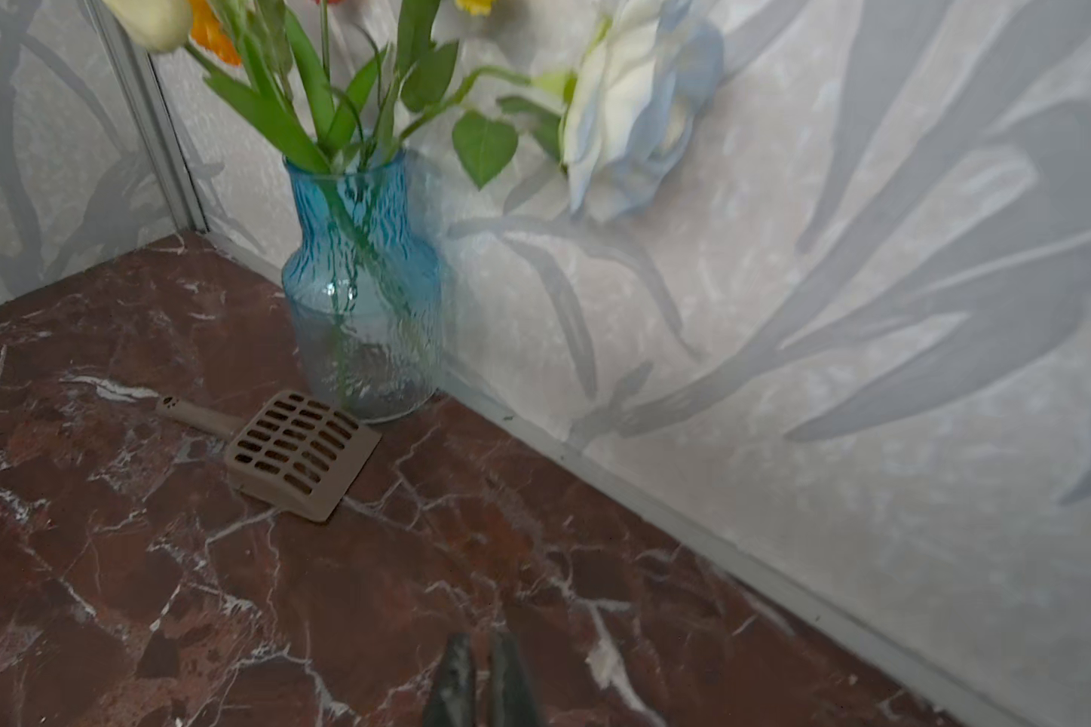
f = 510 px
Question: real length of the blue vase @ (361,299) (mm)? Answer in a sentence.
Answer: The object referred to as the blue vase @ (361,299) is roughly 190 mm long.

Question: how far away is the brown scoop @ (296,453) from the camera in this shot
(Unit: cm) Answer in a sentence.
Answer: The brown scoop @ (296,453) has a depth from the camera of 38.4 cm.

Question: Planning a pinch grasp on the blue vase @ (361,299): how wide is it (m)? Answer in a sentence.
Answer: To fit around the blue vase @ (361,299), the fingers should spread 0.123 m.

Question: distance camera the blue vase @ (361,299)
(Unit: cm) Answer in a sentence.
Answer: The blue vase @ (361,299) sits 39.3 cm from the camera.

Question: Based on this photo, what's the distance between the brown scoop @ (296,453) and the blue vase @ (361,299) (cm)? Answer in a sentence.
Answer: The segment joining the brown scoop @ (296,453) and the blue vase @ (361,299) has a length of 11.9 cm.

